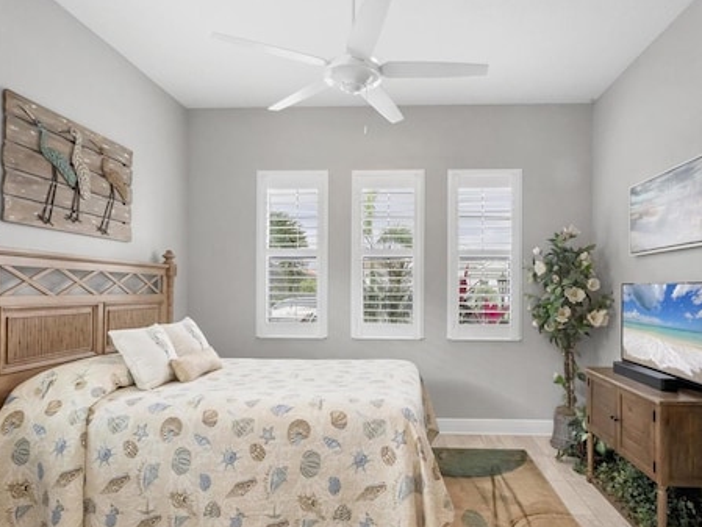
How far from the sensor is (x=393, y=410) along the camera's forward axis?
2060mm

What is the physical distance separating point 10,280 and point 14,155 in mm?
672

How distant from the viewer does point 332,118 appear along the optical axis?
425 cm

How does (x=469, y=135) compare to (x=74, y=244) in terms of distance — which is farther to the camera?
(x=469, y=135)

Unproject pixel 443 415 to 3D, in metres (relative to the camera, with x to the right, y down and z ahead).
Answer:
(0.87, 1.42, 3.98)

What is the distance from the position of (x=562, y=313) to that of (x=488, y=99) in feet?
6.59

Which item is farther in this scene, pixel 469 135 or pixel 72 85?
pixel 469 135

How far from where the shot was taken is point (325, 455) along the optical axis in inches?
79.5

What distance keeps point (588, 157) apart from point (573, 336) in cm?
167

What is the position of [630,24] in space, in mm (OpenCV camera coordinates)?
(1805, -1529, 2783)

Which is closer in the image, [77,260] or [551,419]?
[77,260]

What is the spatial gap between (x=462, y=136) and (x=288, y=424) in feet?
10.2

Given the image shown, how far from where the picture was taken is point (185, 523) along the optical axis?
206cm

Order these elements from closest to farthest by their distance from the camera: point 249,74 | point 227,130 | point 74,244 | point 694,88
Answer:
1. point 694,88
2. point 74,244
3. point 249,74
4. point 227,130

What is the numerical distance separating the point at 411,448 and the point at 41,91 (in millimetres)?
2871

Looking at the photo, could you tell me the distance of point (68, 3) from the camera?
2945 mm

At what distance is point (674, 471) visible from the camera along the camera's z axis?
2.01 metres

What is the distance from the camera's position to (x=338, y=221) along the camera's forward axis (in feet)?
13.9

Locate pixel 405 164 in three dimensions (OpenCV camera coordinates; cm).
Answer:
(53, -91, 415)

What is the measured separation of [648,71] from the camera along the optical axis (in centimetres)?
303

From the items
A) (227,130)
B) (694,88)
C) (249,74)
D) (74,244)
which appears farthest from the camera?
(227,130)

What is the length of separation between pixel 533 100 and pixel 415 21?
5.46 ft

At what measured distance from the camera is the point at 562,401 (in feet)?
12.6
